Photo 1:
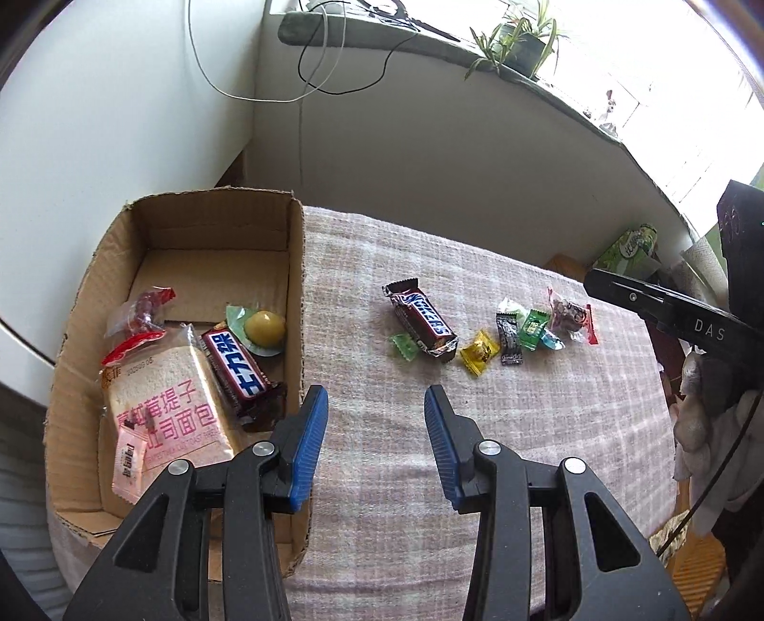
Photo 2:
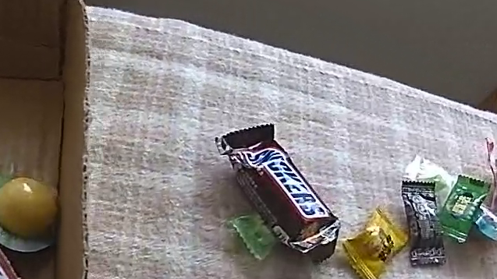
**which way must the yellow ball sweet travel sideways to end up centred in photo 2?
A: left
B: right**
B

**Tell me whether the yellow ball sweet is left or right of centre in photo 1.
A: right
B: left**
B

